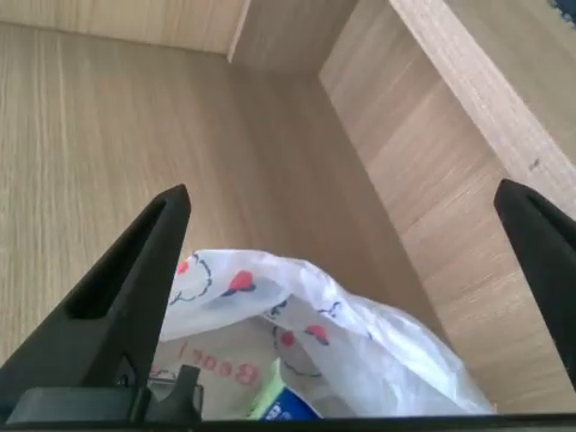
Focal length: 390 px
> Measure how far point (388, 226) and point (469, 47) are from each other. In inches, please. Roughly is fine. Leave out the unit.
11
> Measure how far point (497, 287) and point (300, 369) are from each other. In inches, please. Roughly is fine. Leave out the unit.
8
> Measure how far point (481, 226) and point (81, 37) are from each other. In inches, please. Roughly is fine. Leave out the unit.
19
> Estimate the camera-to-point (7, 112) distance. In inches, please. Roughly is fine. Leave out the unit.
14
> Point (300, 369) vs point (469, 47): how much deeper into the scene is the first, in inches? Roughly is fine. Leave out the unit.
5
